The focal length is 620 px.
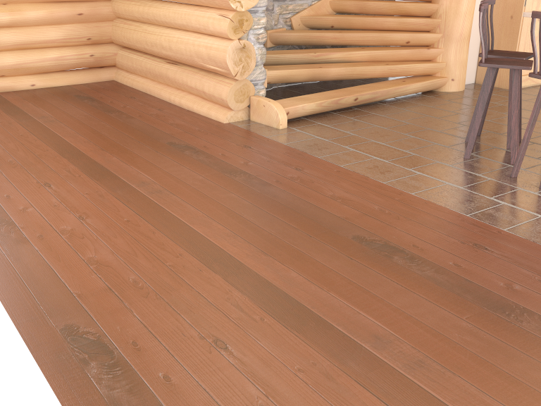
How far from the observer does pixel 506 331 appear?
3.12 m

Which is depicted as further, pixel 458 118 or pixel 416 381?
pixel 458 118

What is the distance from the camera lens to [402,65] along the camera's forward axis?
8.06m

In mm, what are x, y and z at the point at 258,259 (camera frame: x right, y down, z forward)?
(-71, 345, 3793)

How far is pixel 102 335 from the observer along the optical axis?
3.00 meters

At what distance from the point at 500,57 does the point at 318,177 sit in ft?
6.97

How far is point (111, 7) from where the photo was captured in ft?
28.7

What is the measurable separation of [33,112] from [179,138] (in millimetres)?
2134

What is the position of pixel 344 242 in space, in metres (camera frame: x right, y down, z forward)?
(0.48, 0.25, 4.05)

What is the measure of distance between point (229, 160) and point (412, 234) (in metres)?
2.03

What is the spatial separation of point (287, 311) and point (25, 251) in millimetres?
1736

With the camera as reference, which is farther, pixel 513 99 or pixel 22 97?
pixel 22 97

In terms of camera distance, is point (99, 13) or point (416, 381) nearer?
point (416, 381)

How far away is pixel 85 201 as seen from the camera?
15.2 feet

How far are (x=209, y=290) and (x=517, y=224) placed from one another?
2.26 metres

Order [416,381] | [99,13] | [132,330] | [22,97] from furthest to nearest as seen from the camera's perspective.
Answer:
[99,13]
[22,97]
[132,330]
[416,381]

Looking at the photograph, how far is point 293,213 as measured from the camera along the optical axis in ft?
14.7

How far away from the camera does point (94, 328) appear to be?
3.06m

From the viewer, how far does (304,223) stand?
4311 mm

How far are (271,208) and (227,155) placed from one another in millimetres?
1337

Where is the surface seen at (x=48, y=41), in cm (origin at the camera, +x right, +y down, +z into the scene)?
(-303, -219, 842)

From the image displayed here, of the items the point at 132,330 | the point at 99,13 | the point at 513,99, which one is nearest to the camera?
the point at 132,330

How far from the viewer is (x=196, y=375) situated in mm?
2737
